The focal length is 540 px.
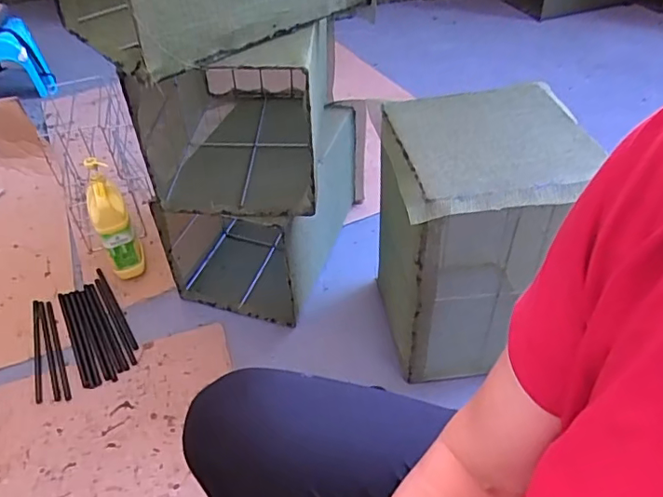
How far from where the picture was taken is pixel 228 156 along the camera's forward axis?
1.03 metres

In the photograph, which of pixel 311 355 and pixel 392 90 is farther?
pixel 392 90

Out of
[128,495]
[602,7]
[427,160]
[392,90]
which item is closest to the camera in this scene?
[427,160]

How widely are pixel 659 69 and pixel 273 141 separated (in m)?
1.48

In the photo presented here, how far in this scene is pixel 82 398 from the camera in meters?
0.96

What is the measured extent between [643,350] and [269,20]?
659 millimetres

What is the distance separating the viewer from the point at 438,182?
2.348ft

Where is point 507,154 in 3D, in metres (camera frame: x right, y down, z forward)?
(0.246, -0.133, 0.770)

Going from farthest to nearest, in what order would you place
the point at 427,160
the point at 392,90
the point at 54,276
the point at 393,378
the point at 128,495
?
the point at 392,90
the point at 54,276
the point at 393,378
the point at 128,495
the point at 427,160

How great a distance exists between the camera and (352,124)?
118.5 cm

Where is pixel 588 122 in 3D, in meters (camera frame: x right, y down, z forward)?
(0.753, -0.371, 1.621)

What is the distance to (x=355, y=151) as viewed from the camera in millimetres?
1258

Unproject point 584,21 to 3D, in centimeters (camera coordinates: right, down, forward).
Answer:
(96.1, -86.4, 209.7)

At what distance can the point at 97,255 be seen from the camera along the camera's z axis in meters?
1.20

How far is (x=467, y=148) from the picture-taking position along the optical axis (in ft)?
2.56

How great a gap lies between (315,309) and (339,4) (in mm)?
573

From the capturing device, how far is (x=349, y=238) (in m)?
1.23

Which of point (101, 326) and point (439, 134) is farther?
point (101, 326)

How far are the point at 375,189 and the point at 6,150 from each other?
1050 mm

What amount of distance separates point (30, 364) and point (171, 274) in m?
0.32

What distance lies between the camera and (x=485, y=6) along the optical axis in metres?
2.20

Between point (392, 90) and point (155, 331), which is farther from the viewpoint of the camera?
point (392, 90)

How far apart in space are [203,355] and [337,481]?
619mm
